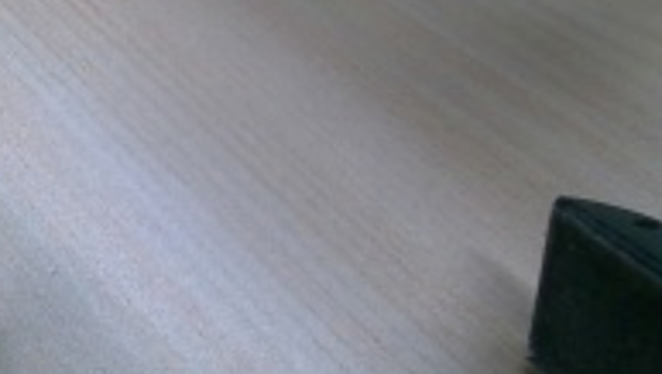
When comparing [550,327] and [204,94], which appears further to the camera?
[204,94]

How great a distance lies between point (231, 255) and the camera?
0.109 m

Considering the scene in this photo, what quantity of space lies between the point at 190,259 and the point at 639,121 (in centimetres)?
7.6

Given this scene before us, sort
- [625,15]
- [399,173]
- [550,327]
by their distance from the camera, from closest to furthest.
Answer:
[550,327]
[399,173]
[625,15]

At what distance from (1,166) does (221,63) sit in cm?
4.0

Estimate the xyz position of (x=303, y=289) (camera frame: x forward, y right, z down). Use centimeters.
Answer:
(10.8, -0.4, 1.5)

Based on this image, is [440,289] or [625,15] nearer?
[440,289]

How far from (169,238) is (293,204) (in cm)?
2.0

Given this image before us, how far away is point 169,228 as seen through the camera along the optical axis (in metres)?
0.109

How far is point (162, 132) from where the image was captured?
4.61 inches

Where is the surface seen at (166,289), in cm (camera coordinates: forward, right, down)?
(10.4, -2.4, 1.5)

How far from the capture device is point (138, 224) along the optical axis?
108mm

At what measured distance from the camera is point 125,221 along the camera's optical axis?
10.8 cm

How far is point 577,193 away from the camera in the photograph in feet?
0.405

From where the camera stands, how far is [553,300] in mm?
91

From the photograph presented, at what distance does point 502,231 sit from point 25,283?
71 millimetres

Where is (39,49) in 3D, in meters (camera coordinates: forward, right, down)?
(0.121, -0.050, -0.024)

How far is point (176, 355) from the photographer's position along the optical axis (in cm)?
10.0

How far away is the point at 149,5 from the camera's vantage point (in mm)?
130

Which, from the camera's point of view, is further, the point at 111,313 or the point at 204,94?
the point at 204,94

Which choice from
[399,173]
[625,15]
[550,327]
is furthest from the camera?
[625,15]

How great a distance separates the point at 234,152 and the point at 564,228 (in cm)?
5.0
